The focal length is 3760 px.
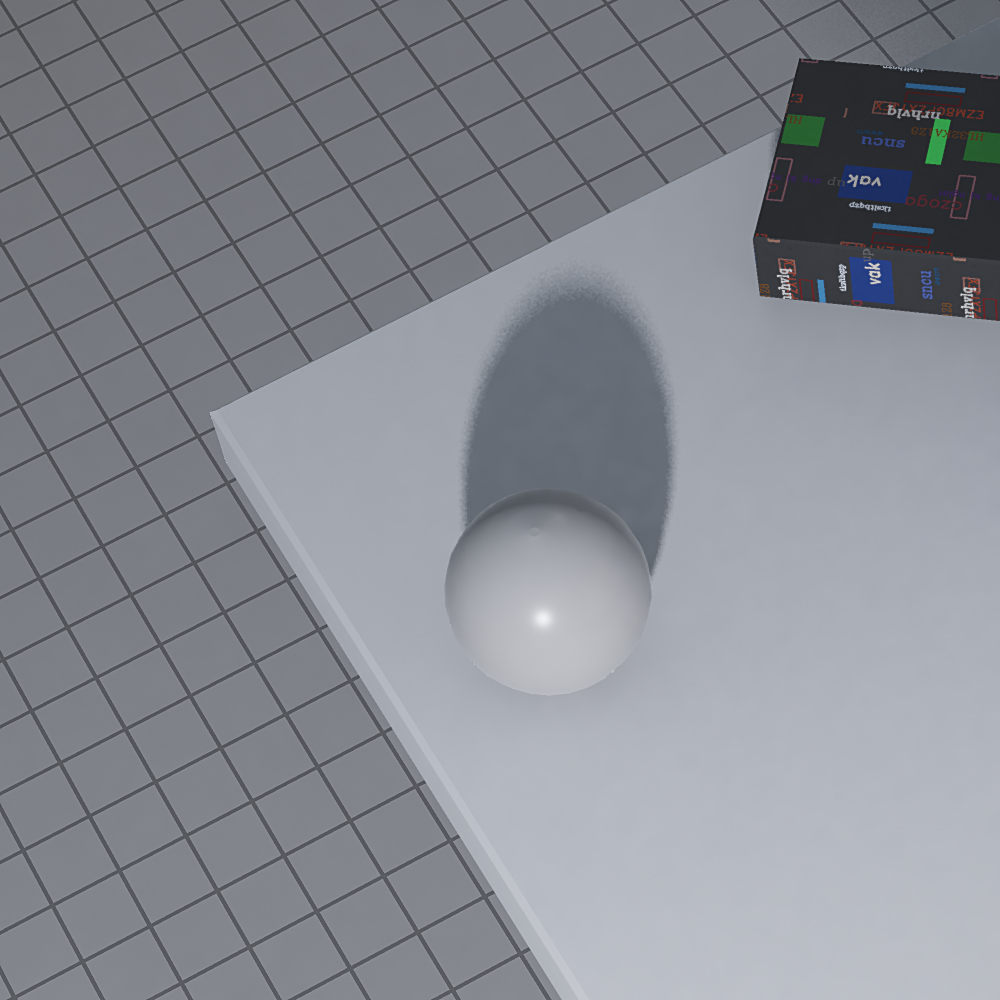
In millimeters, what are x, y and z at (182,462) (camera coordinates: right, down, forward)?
(-176, -21, 2083)

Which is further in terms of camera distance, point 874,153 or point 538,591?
point 874,153

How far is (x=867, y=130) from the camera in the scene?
1113 mm

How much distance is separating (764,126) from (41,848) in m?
0.597

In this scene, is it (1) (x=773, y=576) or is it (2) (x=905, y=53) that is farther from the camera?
(2) (x=905, y=53)

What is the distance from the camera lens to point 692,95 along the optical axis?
7.180 feet

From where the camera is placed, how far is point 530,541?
39.67 inches

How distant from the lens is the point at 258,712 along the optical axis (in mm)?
1979

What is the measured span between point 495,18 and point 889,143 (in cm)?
115.7

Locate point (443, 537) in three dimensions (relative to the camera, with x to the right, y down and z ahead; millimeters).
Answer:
(-16, 11, 1082)

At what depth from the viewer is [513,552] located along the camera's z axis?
1.007 meters

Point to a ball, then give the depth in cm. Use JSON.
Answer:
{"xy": [547, 591], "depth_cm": 100.3}

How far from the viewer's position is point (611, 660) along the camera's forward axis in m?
1.019

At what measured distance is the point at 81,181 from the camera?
7.265 ft

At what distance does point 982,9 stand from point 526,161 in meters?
0.282

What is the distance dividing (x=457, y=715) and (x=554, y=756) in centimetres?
3.1

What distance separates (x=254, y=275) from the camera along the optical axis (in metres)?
2.154
